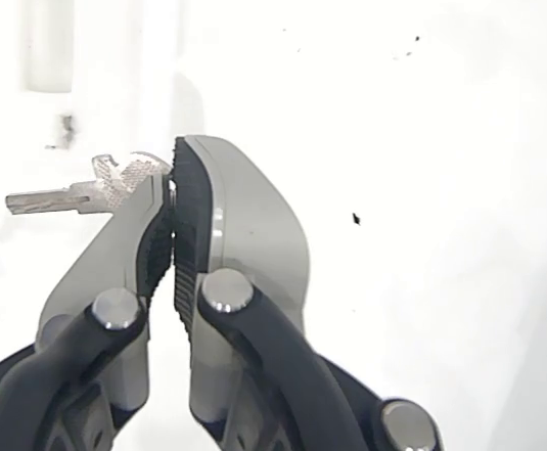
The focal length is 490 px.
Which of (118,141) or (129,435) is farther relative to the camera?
(129,435)

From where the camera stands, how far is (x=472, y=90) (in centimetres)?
29.0

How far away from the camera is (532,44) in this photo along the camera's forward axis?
29.1 cm

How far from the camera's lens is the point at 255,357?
0.078 meters

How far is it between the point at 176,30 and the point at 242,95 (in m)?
0.049

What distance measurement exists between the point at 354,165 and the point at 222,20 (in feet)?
0.358

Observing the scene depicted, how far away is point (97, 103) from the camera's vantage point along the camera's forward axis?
0.213 metres

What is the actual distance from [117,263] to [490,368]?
32.2 centimetres

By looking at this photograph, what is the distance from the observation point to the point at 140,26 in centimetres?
20.9

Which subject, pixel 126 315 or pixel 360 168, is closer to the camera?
pixel 126 315

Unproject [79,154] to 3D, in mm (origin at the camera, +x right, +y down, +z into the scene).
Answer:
(-92, -32, 216)

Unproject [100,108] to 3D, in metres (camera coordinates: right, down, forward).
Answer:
(-0.081, -0.053, 0.214)

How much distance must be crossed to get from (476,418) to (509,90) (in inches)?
8.60

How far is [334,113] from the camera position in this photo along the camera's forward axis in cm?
27.4

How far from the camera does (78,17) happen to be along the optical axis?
0.201m

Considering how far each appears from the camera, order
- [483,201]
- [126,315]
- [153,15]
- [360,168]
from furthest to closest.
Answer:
[483,201] > [360,168] > [153,15] > [126,315]

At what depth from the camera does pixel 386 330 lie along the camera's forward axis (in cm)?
32.5

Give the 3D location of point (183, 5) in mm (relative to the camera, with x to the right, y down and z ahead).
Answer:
(-46, -111, 234)

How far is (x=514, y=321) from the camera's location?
0.347 metres

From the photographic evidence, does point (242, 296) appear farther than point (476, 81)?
No

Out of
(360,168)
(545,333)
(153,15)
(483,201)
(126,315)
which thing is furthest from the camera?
(545,333)

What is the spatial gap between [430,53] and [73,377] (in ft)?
0.864

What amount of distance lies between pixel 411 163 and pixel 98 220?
18.1 cm
